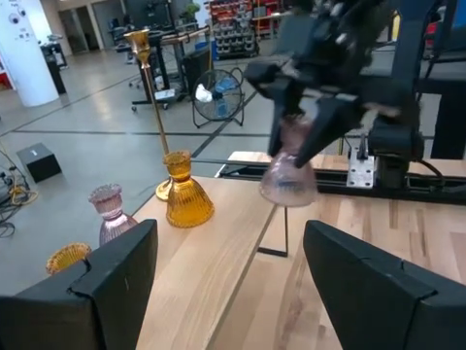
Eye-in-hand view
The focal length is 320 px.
**State the distance between the gripper fingertips and the brass candle stick holder at column 137, row 37.
1: 0.25m 2: 0.37m 3: 0.55m 4: 0.82m**
2

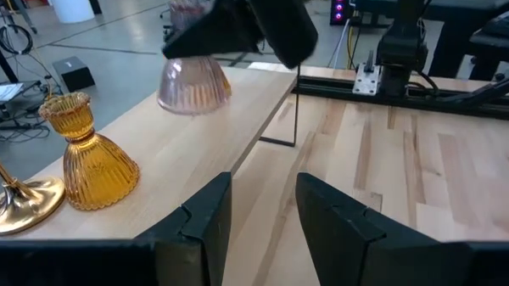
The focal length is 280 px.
**State the distance between the gripper fingertips and the brass candle stick holder at column 30, row 198.
1: 0.24m 2: 0.14m**
1

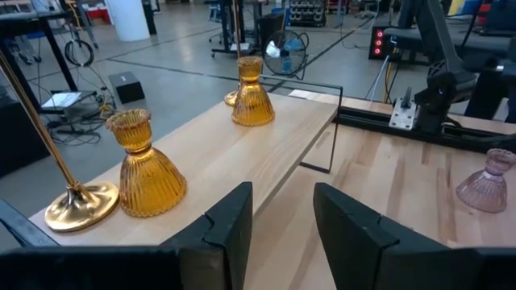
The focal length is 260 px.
**State the distance between the gripper fingertips and the brass candle stick holder at column 81, row 206.
1: 0.24m 2: 0.47m 3: 0.33m**
1

